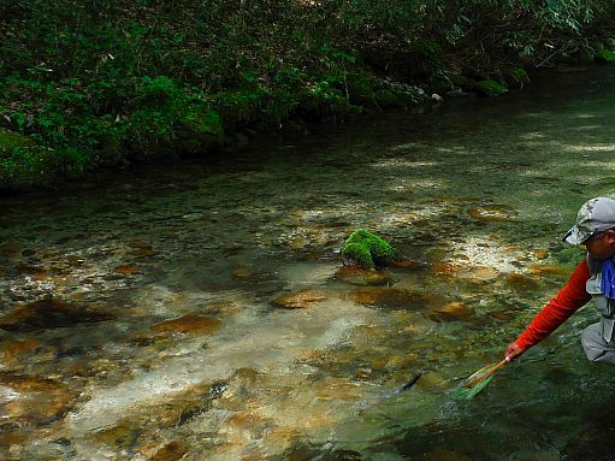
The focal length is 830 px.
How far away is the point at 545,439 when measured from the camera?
421 centimetres

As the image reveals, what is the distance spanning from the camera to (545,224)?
776 centimetres

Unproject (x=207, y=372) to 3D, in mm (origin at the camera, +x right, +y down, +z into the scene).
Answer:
(-593, 872, 5214)

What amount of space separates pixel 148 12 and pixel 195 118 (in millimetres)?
2769

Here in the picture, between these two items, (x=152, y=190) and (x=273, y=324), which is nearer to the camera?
(x=273, y=324)

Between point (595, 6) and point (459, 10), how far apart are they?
12.6 ft

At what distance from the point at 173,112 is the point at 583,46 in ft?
33.0

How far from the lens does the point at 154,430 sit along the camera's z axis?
4.60 meters

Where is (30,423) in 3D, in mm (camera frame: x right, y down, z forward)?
(-1476, 1051, 4775)

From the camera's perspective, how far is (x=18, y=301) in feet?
21.3

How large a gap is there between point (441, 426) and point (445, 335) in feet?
3.87

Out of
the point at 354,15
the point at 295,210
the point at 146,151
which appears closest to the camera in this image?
the point at 295,210

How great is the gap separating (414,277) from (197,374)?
2130 mm

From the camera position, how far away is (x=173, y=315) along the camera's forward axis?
6.09 metres

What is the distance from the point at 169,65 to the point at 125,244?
4.19 m

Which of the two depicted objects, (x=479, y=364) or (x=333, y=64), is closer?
(x=479, y=364)

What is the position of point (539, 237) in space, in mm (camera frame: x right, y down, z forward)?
(2134, 63, 7406)

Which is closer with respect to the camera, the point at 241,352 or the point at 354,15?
the point at 241,352

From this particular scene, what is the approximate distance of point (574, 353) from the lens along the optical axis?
5.18 metres

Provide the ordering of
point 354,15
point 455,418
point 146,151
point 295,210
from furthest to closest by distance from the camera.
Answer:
point 354,15 > point 146,151 > point 295,210 > point 455,418

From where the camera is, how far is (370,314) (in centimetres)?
596

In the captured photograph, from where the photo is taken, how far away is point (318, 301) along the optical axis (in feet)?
20.5

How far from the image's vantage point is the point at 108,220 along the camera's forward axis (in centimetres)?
831
